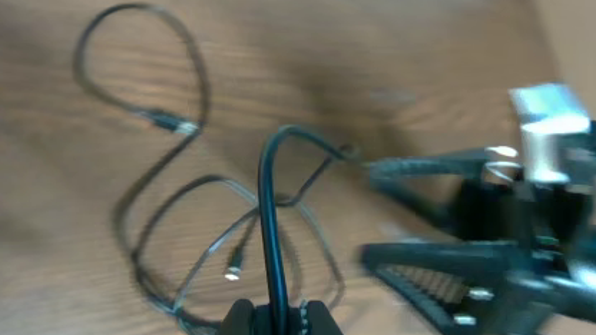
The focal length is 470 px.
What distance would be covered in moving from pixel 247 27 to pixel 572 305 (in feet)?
1.200

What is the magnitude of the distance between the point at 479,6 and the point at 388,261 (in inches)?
26.22

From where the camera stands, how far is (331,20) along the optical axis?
55.0 centimetres

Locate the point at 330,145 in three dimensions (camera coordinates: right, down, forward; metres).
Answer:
(0.034, -0.024, 0.495)

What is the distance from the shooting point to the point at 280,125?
0.462m

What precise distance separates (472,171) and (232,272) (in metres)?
0.206

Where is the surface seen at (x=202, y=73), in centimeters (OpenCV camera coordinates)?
(-8.8, -8.7, 42.6)

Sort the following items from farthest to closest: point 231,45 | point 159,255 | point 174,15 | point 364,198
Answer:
point 364,198
point 231,45
point 174,15
point 159,255

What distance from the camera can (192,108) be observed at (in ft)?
1.344

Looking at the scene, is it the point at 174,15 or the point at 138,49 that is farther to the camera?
the point at 174,15

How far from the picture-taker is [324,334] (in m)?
0.078

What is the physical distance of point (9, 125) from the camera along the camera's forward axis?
1.046 feet

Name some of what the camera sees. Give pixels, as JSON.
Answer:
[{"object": "strand", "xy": [271, 214]}]

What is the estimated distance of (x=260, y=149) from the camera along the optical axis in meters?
0.440

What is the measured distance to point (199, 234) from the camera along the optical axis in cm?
38.1

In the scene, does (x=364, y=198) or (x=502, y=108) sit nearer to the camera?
(x=364, y=198)

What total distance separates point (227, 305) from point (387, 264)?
0.174m

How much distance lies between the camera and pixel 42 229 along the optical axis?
0.315 meters
